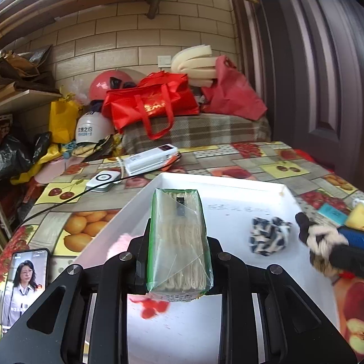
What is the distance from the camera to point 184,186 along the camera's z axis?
342 mm

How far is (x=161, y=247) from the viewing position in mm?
66

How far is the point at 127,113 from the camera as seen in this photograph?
638 millimetres

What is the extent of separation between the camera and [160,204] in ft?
0.266

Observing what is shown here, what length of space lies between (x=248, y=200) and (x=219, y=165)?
214 mm

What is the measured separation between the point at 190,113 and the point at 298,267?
2.400ft

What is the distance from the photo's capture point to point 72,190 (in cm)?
35.6

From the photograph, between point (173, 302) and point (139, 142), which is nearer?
point (173, 302)

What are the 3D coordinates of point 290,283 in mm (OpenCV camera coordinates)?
(48, 44, 55)

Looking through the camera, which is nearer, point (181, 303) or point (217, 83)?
point (181, 303)

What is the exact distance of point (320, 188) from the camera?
0.341 metres

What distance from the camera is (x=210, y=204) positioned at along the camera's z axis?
0.307 meters

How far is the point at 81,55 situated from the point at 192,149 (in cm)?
93.4

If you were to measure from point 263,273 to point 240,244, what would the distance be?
154 millimetres

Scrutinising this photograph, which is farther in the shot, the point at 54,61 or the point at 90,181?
the point at 54,61

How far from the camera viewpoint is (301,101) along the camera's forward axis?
0.729 meters

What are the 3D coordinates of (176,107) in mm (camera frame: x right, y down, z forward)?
(-21, -314, 685)
